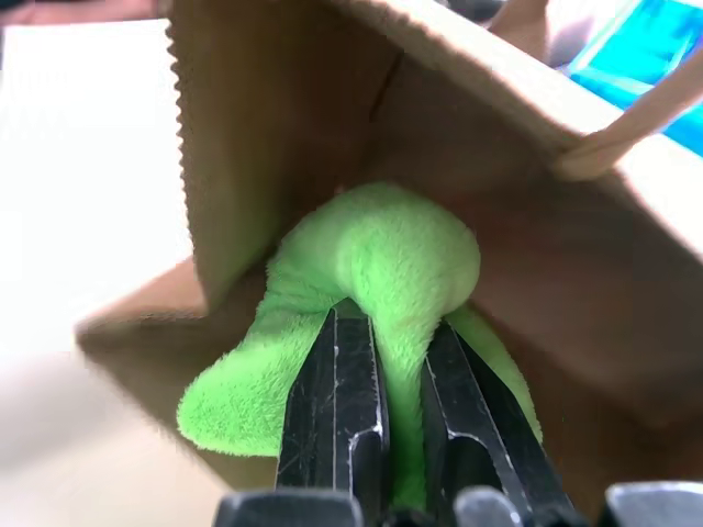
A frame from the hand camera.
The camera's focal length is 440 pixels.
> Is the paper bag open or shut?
The paper bag is open.
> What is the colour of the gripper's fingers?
The gripper's fingers are black.
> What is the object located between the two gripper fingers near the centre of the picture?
It is a soft, fuzzy green item that resembles a plush toy.
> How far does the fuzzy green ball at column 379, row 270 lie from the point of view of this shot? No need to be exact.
The distance between the lens and the fuzzy green ball at column 379, row 270 is 78 mm.
